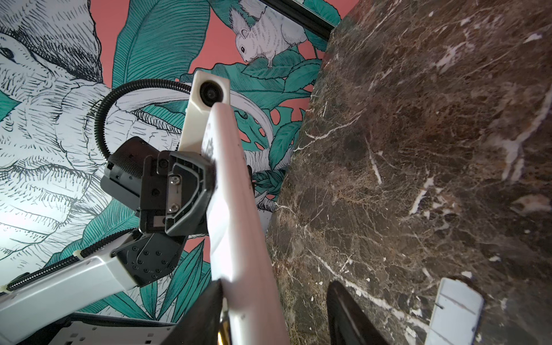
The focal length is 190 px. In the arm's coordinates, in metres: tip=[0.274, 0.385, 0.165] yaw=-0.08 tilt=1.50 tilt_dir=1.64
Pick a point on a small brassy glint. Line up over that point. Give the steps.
Small brassy glint: at (222, 328)
Going straight down, the gripper lands at: (469, 334)
Gap right in the picture ≈ -0.013 m
Gap up in the picture ≈ -0.014 m, ignoring height (the point only appears above the landing spot because of the viewpoint)
Picture right, in the arm's axes = (cos(yaw), sin(yaw)) = (cos(-0.08), sin(-0.08)) = (0.997, -0.080)
Picture up, in the arm's axes = (-sin(yaw), cos(yaw)) = (0.080, 0.997)
Move = gap right * picture right + gap up * picture up = -0.013 * (0.997, -0.080) + (-0.014) * (0.080, 0.997) = (-0.014, -0.013) m
New position = tip + move = (0.274, 0.385) + (-0.014, -0.013) = (0.260, 0.372) m
Distance to move = sqrt((-0.014)^2 + (-0.013)^2) = 0.019 m
Already lined up (within 0.02 m)? 0.019 < 0.02, so yes
